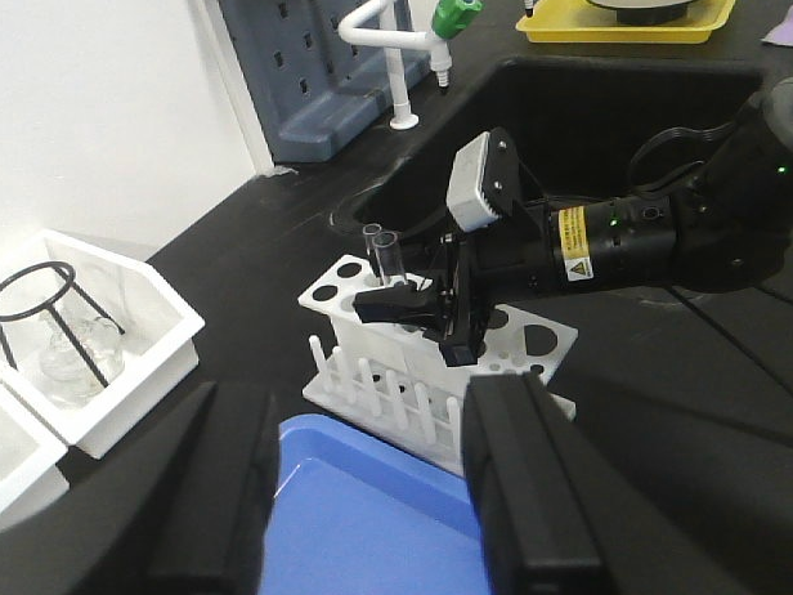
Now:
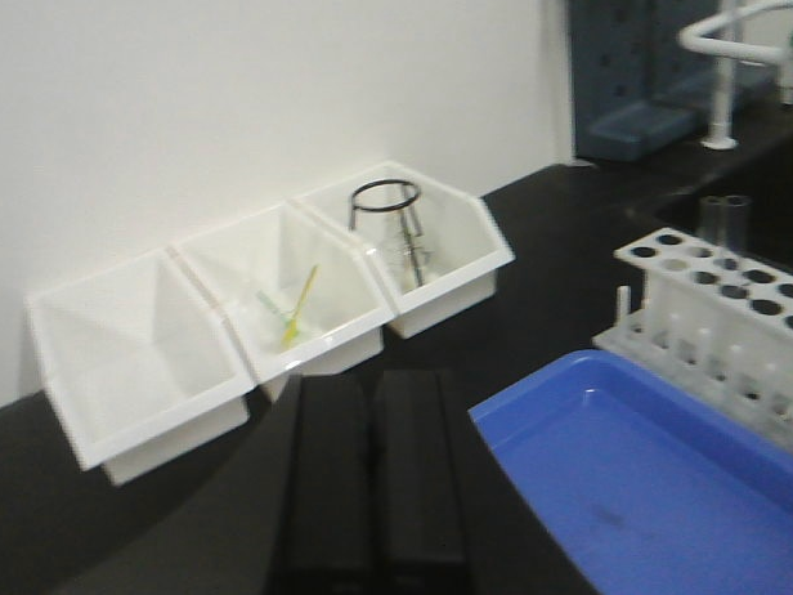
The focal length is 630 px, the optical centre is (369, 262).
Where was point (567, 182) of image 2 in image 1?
[268, 196]
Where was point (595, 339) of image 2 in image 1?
[305, 391]
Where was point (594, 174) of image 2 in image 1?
[294, 181]
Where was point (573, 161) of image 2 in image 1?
[273, 169]
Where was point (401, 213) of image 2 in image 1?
[52, 310]
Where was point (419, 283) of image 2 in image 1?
[103, 384]
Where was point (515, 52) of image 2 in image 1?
[169, 70]
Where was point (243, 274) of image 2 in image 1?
out of view
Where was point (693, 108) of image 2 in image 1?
[376, 92]
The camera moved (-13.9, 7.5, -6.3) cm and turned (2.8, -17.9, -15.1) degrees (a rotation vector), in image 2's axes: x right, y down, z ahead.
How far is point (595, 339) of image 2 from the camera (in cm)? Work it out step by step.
Same point in image 1: (305, 391)
Lens distortion: small
Without the rotation = (305, 391) rotated by (-2.8, 17.9, 15.1) degrees = (465, 429)
Shift in x = 465 - 595 = -130 px
Pixels from centre = 465 - 369 = 96 px
Depth = (focal length * move right - pixels from centre * move ahead) / shift = (630 * (-13.9) - 96 * (-6.3)) / (-130) = (-8757 - (-604.8)) / (-130) = -8152.2 / (-130) = 62.7 cm
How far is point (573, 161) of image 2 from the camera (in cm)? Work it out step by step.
Same point in image 1: (273, 169)
Lens distortion: small
Without the rotation = (273, 169) rotated by (-2.8, 17.9, 15.1) degrees = (493, 204)
Shift in x = 493 - 573 = -80 px
Pixels from centre = 493 - 369 = 124 px
Depth = (focal length * move right - pixels from centre * move ahead) / shift = (630 * (-13.9) - 124 * (-6.3)) / (-80) = (-8757 - (-781.2)) / (-80) = -7975.8 / (-80) = 99.7 cm
